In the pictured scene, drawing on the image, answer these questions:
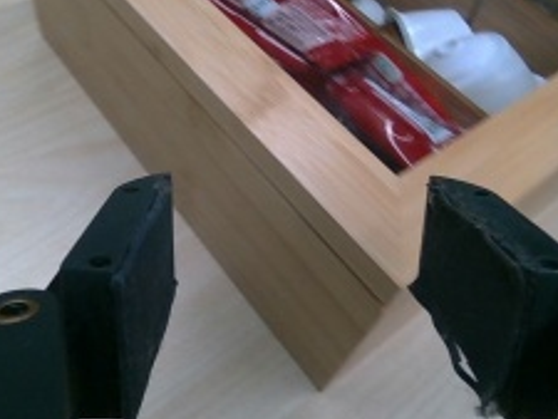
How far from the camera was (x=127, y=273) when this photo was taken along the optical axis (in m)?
0.074

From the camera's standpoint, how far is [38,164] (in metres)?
0.234

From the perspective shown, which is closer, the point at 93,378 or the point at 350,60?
the point at 93,378

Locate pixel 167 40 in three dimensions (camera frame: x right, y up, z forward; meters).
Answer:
(-0.035, 0.053, 0.165)

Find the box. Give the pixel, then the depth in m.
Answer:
(350, 303), 0.149 m

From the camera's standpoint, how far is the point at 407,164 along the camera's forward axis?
16.8cm

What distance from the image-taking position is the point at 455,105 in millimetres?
188

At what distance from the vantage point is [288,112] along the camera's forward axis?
0.154 meters

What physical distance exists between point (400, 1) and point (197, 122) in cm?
15.0

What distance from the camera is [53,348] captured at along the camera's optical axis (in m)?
0.062

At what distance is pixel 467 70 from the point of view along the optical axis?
193mm

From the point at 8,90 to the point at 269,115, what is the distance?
16.7cm

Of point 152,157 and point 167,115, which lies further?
point 152,157

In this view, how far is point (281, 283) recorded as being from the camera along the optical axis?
180mm

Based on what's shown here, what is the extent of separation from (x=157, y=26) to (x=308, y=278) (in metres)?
0.092

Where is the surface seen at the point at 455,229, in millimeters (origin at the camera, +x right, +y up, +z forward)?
(29, -3, 90)

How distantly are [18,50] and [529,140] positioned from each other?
0.243m

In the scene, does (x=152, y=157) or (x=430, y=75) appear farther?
(x=152, y=157)
